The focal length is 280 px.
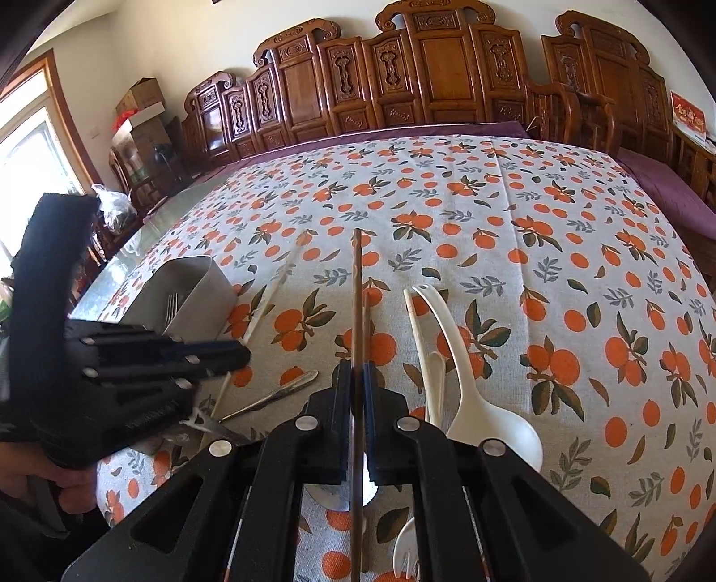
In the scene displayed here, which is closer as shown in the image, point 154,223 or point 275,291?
point 275,291

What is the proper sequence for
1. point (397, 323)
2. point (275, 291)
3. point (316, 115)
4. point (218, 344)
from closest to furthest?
point (218, 344)
point (397, 323)
point (275, 291)
point (316, 115)

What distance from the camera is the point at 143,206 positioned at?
1.331m

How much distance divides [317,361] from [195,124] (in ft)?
6.703

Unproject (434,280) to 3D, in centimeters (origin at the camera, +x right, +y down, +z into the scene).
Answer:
(6.6, -1.8, 22.7)

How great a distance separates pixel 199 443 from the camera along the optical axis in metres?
0.174

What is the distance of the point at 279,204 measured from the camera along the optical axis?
42.4 cm

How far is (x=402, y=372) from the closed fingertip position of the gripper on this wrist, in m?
0.061

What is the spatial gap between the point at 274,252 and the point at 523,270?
27.4 cm

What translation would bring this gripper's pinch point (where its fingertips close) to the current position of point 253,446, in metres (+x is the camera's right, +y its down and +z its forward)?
(-0.033, 0.008, -0.056)

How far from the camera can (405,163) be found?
420 mm

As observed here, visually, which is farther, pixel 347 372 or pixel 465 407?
pixel 465 407

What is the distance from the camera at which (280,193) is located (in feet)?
1.511

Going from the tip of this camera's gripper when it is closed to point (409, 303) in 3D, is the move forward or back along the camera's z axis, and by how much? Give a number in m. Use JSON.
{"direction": "forward", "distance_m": 0.084}

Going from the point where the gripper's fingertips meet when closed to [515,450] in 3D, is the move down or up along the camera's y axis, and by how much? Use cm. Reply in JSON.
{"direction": "down", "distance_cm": 4.3}

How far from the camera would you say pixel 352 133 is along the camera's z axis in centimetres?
112.2

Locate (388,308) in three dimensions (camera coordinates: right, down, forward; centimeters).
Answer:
(2.6, 0.5, 22.2)

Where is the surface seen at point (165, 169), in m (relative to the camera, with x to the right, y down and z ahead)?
(-1.311, -0.915, 1.392)

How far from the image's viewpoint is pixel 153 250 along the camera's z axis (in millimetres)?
499

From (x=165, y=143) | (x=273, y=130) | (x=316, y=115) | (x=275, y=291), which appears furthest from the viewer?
(x=165, y=143)

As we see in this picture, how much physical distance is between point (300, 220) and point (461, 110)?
100.2 cm

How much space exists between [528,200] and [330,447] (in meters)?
0.344

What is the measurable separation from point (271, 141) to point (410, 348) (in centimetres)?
152.8

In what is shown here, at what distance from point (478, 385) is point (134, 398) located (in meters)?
0.190

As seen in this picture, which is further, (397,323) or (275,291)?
(275,291)

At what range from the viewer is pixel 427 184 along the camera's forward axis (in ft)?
1.151

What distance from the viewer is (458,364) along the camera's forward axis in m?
0.154
